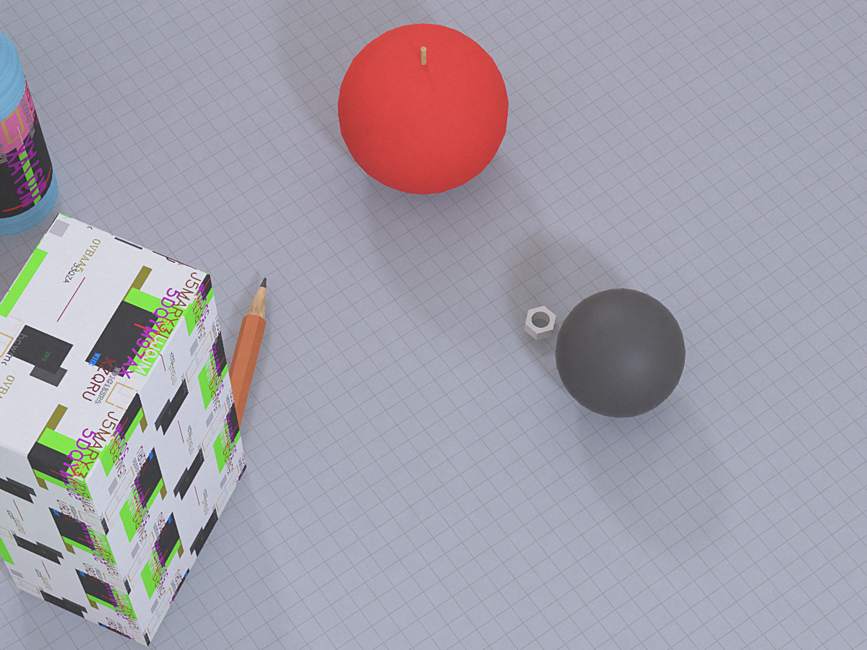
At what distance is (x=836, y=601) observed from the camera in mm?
819

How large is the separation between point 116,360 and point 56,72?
12.21 inches

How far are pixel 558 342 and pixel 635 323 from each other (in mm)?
38

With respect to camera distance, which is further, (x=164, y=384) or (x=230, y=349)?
(x=230, y=349)

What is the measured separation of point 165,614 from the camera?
31.96 inches

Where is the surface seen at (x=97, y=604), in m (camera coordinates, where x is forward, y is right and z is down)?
(0.783, -0.136, 0.114)

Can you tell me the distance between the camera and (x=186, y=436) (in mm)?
745

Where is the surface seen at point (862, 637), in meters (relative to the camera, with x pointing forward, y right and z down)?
(0.811, 0.181, 0.132)

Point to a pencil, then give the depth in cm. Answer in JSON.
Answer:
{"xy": [248, 350], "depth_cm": 86.2}

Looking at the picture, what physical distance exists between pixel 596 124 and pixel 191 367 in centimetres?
29.7

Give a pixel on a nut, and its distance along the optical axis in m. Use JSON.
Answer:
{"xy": [542, 315], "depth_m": 0.880}

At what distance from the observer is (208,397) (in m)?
0.752

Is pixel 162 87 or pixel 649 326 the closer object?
pixel 649 326

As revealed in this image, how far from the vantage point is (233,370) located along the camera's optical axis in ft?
2.813

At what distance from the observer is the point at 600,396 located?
82.4 cm

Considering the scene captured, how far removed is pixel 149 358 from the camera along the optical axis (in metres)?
0.678

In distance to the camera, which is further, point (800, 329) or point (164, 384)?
point (800, 329)

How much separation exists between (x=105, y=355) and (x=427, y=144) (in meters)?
0.232

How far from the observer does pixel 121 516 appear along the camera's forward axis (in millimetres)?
705
